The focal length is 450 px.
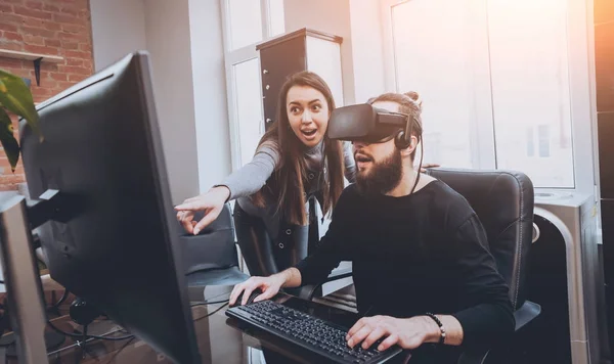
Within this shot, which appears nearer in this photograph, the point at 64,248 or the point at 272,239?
the point at 64,248

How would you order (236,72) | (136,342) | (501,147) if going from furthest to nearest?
(236,72) → (501,147) → (136,342)

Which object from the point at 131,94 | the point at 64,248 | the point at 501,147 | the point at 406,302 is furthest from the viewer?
the point at 501,147

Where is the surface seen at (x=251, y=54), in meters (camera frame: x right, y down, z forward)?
(-0.41, -0.94, 3.35)

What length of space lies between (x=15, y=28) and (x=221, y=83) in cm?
159

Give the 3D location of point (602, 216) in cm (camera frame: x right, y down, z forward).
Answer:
(96, 11, 148)

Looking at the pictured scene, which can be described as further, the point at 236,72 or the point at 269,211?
the point at 236,72

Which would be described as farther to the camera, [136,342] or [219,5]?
[219,5]

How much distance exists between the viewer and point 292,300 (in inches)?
52.3

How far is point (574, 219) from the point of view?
4.80ft

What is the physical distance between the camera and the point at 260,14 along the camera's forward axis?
3398 millimetres

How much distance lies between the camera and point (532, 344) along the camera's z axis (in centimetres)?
157

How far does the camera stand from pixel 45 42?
11.8ft

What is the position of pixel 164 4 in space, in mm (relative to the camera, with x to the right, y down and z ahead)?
(-1183, -1471, 3764)

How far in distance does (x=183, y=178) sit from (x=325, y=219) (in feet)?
6.37

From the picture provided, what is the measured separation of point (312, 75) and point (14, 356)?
1.49 metres

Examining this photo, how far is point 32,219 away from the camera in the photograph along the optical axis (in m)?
0.76

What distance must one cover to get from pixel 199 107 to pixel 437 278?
259cm

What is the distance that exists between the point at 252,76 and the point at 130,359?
8.64 feet

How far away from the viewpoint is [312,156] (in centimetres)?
198

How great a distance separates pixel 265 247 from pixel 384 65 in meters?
1.10

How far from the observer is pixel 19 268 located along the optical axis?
72 centimetres

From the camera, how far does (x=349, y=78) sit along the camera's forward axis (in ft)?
7.49
